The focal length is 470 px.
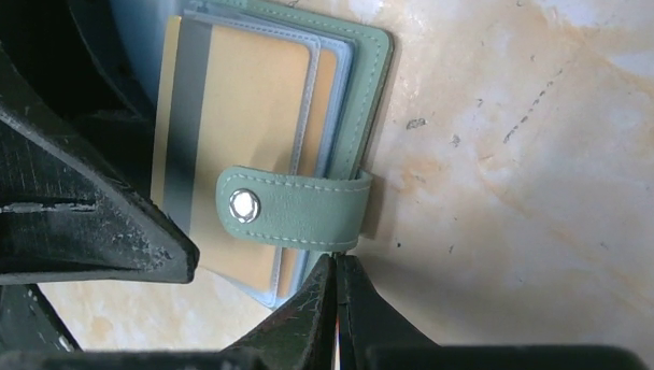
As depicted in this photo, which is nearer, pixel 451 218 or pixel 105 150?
pixel 451 218

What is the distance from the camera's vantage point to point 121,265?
0.15 m

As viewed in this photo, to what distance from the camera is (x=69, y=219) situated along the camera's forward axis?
14.8 centimetres

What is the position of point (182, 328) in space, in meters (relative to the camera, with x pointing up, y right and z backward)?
(-0.066, -0.066, -0.214)

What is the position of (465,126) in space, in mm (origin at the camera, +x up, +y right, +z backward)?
(16, 37, -124)

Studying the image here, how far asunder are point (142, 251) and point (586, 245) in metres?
0.12

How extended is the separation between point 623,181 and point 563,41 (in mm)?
36

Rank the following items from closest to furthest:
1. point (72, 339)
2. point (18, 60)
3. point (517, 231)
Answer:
1. point (517, 231)
2. point (18, 60)
3. point (72, 339)

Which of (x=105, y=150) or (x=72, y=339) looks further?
(x=72, y=339)

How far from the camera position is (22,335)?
322 millimetres

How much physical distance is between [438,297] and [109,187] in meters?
0.10

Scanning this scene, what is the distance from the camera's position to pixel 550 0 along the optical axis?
4.26 inches

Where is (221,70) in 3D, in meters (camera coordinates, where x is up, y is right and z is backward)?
(0.036, -0.033, -0.151)

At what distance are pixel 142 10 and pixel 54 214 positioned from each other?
8.3cm

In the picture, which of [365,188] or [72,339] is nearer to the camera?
[365,188]

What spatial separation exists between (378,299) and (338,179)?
42 mm

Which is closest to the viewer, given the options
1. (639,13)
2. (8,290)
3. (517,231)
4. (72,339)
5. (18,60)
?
(639,13)

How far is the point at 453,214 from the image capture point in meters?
0.13

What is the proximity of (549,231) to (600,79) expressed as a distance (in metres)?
0.04

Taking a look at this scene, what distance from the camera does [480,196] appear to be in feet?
0.40

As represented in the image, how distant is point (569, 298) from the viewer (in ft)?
0.37

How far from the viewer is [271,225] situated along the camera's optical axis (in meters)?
0.14

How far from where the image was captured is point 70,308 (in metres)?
0.28
